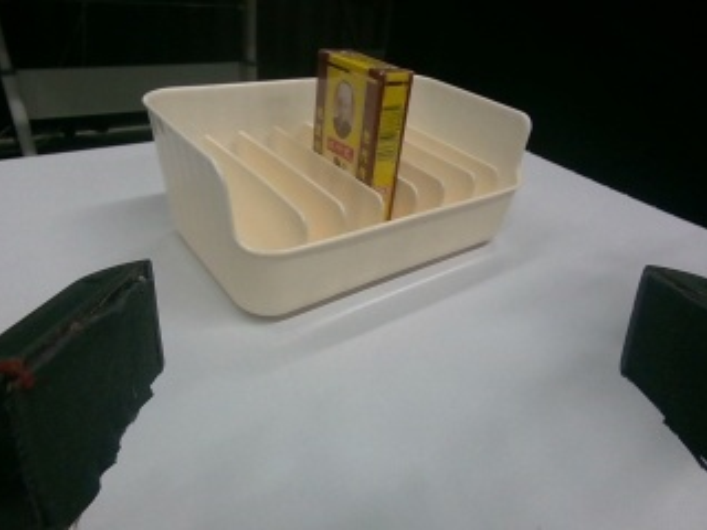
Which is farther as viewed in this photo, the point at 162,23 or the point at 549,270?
the point at 162,23

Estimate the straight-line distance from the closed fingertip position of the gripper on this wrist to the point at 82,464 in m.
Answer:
0.070

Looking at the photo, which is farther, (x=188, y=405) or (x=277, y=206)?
(x=277, y=206)

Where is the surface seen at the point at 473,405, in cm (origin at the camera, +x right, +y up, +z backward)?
(5.9, -6.9, -23.6)

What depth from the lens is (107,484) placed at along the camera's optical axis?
18.1 cm

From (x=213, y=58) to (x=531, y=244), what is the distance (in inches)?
76.27

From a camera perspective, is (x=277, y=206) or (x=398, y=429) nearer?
(x=398, y=429)

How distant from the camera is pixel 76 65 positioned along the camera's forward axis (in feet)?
5.501

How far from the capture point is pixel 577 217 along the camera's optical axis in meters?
0.426

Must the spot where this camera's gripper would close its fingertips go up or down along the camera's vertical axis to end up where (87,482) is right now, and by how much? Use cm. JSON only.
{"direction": "down", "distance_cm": 2.2}

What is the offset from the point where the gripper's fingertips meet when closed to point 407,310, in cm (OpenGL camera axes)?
(2.5, -2.0, -17.8)

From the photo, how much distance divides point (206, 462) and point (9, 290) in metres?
0.165

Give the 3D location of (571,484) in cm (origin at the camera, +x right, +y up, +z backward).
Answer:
(9.3, -9.4, -20.5)

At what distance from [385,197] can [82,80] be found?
1.633m

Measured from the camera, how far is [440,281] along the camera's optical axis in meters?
0.320

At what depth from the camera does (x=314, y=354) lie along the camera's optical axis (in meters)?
0.252

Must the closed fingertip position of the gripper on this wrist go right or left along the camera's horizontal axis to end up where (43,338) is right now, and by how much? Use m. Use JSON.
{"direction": "left", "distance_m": 0.046}

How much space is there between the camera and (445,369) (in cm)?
25.3

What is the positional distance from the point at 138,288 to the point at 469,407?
0.194 meters

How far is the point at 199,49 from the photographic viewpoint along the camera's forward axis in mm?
1911

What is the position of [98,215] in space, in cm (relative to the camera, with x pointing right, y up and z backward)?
(-18.3, 3.6, -34.1)

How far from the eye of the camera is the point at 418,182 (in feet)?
1.019

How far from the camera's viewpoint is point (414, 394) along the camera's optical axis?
237 mm

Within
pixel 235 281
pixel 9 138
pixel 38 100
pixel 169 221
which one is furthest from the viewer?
pixel 9 138

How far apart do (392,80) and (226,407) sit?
18.4 centimetres

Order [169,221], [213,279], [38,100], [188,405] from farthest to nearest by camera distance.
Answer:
[38,100], [169,221], [213,279], [188,405]

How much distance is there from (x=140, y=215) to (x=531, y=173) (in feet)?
1.250
